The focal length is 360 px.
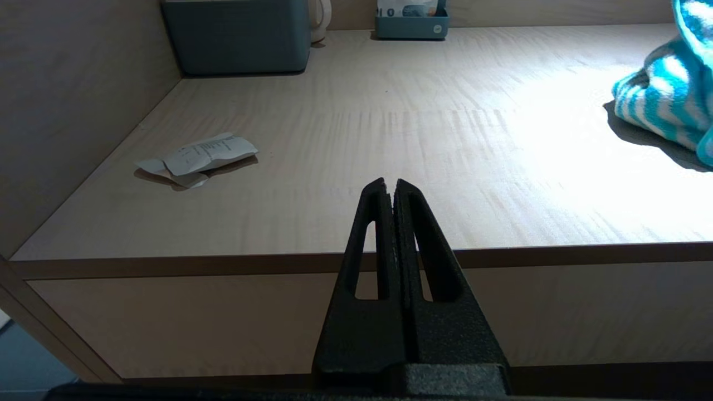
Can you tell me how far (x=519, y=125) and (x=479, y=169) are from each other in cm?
9.8

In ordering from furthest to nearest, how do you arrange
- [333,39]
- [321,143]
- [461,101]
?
1. [333,39]
2. [461,101]
3. [321,143]

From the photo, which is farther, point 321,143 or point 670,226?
point 321,143

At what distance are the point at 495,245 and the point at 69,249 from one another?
0.976 feet

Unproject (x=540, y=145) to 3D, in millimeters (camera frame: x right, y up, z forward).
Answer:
(174, 58, 344)

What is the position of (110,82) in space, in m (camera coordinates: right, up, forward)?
(-0.237, 0.118, 0.346)

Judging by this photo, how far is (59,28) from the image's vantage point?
0.29 m

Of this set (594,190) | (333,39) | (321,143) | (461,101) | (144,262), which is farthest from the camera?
(333,39)

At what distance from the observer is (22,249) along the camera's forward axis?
0.25m

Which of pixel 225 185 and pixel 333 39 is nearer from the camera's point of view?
pixel 225 185

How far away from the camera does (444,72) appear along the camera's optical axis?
48.2 cm

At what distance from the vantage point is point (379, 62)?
51.4 cm

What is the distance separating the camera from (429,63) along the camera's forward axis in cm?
50.8

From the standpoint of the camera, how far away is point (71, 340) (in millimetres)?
300

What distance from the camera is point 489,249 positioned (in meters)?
0.25

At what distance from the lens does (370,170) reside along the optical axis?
31.6cm

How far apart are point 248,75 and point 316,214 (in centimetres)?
29.8

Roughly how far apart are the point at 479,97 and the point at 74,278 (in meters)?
0.42

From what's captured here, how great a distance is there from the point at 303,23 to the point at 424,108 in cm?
19.5

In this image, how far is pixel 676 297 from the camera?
11.35 inches

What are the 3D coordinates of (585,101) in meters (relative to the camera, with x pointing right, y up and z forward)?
(0.263, 0.120, 0.415)

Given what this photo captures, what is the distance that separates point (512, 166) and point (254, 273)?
0.23 metres

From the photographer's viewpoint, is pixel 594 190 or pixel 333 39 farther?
pixel 333 39
